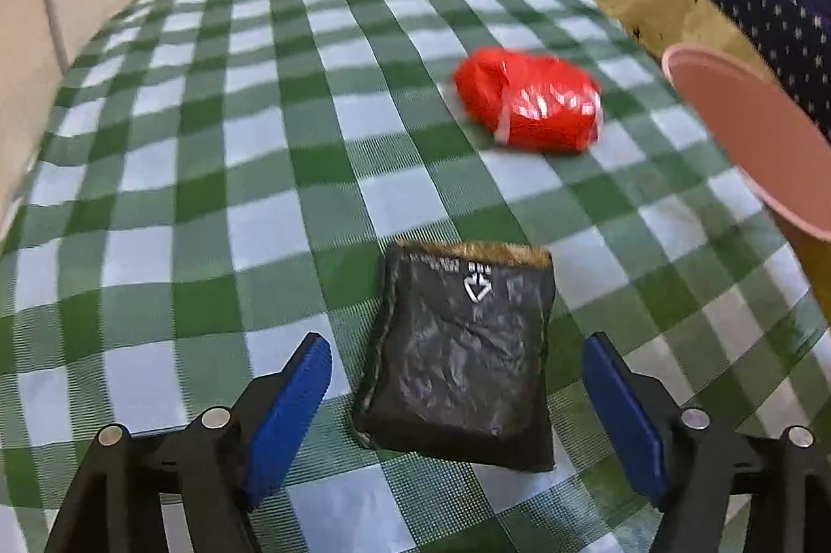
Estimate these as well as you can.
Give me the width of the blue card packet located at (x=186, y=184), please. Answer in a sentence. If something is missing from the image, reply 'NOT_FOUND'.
NOT_FOUND
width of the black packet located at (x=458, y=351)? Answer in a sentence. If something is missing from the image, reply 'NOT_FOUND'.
I'd put it at 6.2 cm.
